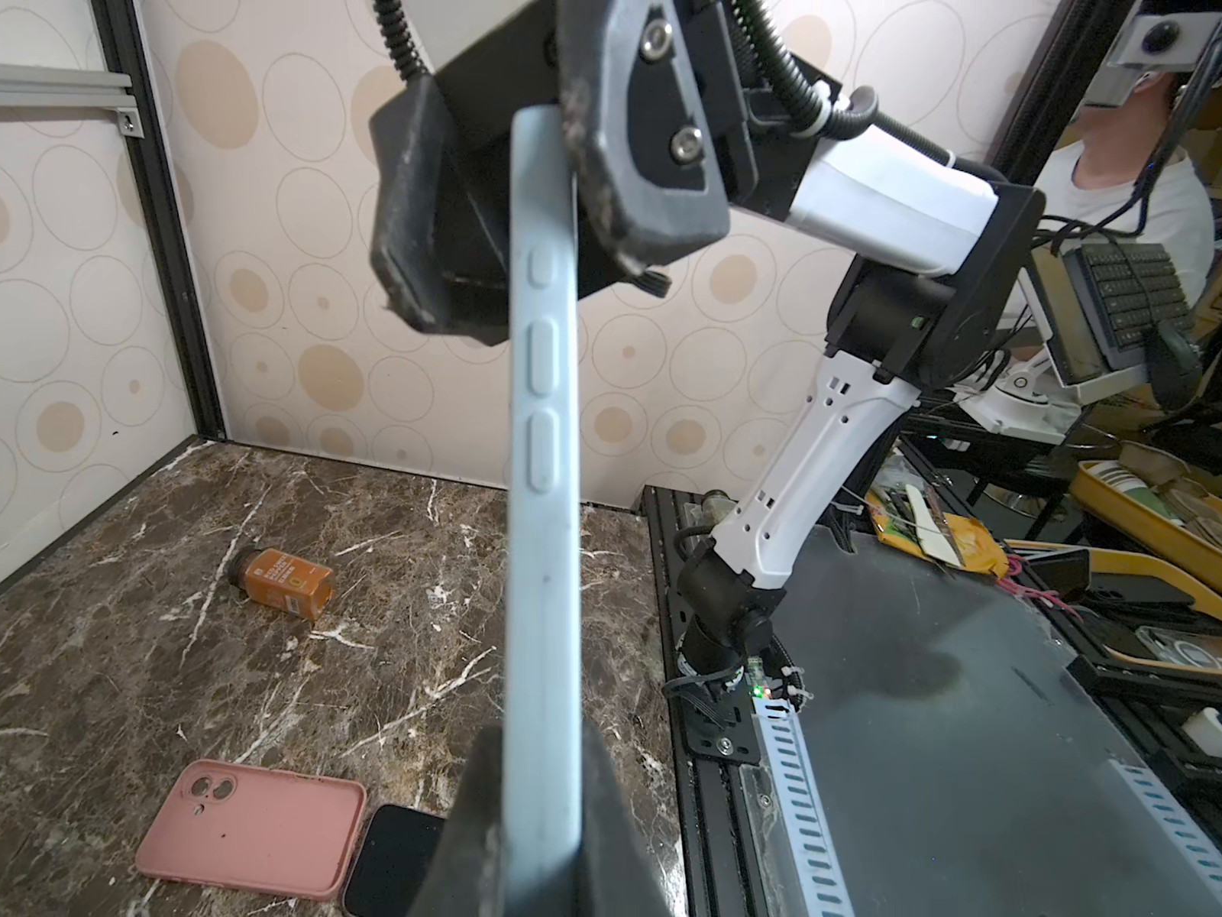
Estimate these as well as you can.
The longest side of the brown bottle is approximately 0.11 m.
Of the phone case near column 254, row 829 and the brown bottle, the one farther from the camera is the brown bottle.
